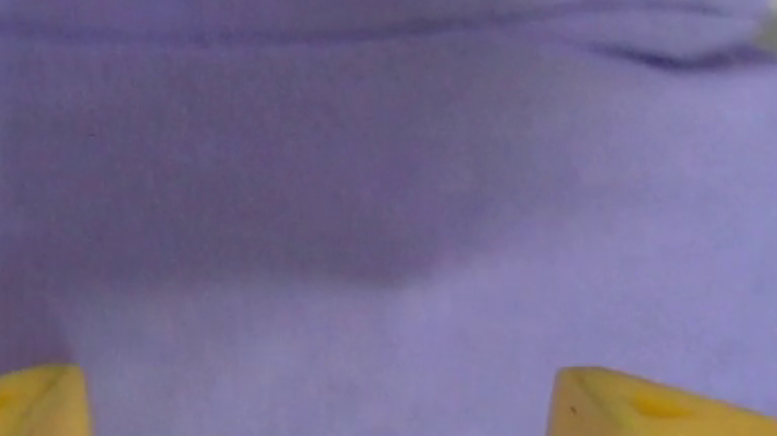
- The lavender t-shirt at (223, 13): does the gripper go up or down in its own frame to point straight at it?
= up
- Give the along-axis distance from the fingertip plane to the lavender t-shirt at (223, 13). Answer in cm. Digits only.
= 2
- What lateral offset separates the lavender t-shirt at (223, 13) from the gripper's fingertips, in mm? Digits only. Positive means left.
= 12
